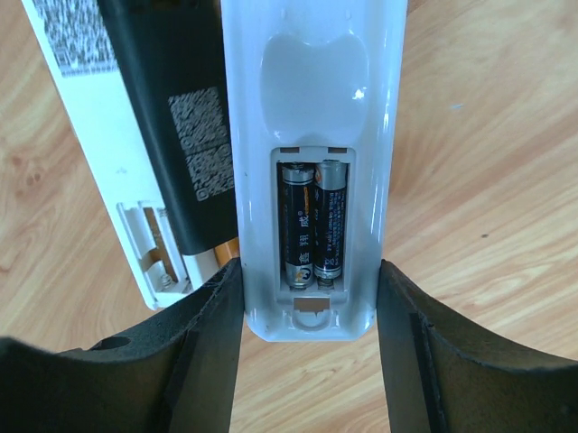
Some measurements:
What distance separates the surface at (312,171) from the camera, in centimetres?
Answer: 11.4
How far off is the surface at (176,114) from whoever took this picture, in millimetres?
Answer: 142
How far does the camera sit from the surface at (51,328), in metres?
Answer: 0.256
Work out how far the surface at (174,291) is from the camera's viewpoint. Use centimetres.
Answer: 19.3
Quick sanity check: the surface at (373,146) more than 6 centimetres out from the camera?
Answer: Yep
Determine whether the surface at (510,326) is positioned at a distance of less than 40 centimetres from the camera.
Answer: Yep
